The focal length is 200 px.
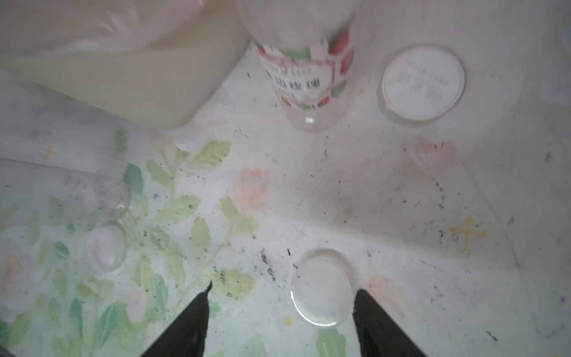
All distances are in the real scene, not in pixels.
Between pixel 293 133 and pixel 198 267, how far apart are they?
0.17m

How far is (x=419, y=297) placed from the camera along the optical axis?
0.17m

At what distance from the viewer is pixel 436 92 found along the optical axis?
17.4 centimetres

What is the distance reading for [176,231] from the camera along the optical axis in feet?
0.76

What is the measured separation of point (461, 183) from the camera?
0.17 metres

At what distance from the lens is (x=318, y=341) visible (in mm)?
185

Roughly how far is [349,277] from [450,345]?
0.289ft

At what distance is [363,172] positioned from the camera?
189mm

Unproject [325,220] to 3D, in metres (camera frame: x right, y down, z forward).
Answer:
(0.044, 0.030, 0.194)

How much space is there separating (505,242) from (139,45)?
0.990 feet

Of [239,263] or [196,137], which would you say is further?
[196,137]

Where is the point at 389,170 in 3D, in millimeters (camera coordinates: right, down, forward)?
(101, -14, 184)

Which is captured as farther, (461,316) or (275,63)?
(461,316)

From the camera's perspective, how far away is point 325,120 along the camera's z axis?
18.5 centimetres

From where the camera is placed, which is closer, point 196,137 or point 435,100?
point 435,100

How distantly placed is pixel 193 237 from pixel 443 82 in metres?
0.28

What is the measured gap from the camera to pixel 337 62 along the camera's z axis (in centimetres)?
12.0

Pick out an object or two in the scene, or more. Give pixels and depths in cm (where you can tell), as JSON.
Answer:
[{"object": "clear lid", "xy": [323, 291]}, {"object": "white lid", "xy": [423, 82], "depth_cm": 17.5}]
